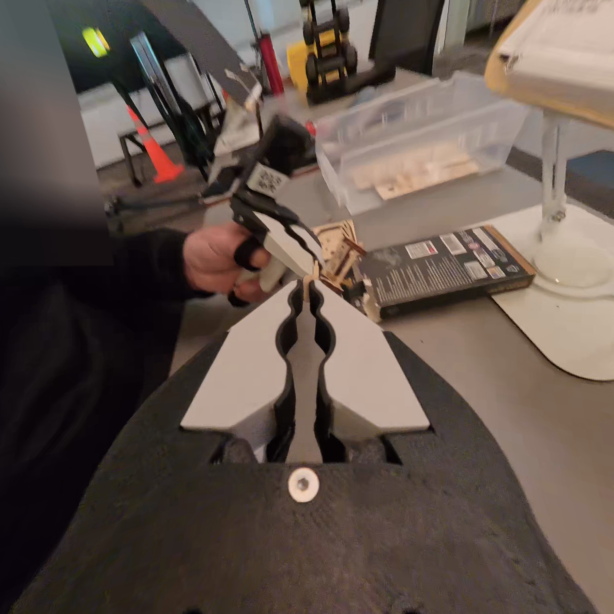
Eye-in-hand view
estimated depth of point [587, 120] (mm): 184
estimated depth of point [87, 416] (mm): 263
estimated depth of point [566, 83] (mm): 178
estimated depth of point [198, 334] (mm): 360
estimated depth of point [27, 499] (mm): 214
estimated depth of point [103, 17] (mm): 2403
